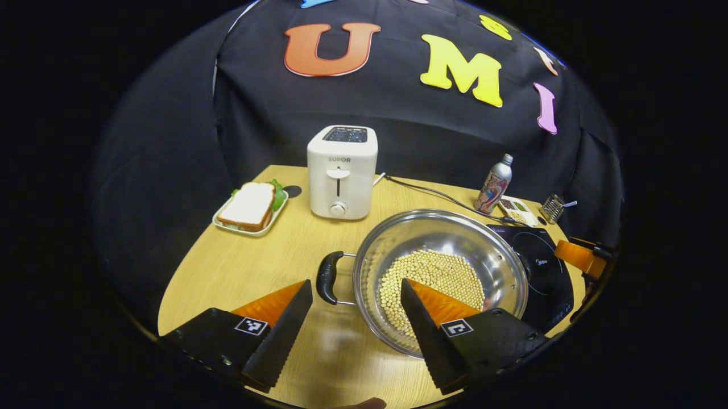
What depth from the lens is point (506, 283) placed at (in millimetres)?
201

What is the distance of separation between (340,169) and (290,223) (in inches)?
5.99

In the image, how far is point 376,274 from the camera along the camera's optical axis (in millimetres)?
241

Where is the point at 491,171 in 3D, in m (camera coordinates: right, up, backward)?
(0.322, 0.106, -0.366)

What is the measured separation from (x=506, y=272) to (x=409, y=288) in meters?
0.22

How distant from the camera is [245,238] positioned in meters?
0.28

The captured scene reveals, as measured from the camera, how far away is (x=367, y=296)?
0.18 meters

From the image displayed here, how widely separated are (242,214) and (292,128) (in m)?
0.37

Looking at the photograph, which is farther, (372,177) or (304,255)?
(372,177)

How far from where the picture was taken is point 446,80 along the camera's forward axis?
16.10 inches

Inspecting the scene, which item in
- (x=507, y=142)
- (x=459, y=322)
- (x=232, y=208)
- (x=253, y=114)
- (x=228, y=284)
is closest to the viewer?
(x=459, y=322)

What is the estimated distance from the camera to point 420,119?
0.50 metres

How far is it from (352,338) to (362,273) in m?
0.10

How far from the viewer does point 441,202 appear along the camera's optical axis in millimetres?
437

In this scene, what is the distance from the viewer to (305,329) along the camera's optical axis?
0.17 meters

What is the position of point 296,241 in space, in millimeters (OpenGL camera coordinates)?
(-115, -65, -291)

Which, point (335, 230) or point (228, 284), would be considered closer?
point (228, 284)

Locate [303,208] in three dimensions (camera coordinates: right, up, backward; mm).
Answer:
(-123, -1, -363)

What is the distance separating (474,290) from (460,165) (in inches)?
20.78

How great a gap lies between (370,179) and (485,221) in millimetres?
326

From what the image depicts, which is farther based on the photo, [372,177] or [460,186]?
[460,186]

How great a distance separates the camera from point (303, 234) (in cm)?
30.6

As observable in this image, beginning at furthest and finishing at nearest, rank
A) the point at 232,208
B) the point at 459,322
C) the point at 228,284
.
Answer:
the point at 232,208 > the point at 228,284 > the point at 459,322
